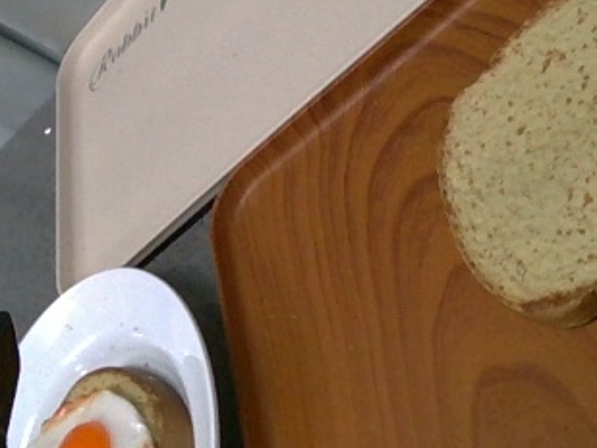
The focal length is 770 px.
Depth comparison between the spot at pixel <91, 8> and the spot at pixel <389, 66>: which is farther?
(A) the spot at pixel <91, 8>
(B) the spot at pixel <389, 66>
A
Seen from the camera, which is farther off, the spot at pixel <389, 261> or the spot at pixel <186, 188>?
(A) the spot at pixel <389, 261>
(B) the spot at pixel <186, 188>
B
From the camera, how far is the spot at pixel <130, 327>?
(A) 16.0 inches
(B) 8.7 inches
A
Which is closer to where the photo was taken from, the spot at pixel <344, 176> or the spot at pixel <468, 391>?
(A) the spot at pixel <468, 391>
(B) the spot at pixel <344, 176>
A
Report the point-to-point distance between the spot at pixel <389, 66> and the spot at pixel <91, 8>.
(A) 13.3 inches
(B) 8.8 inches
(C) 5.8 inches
A
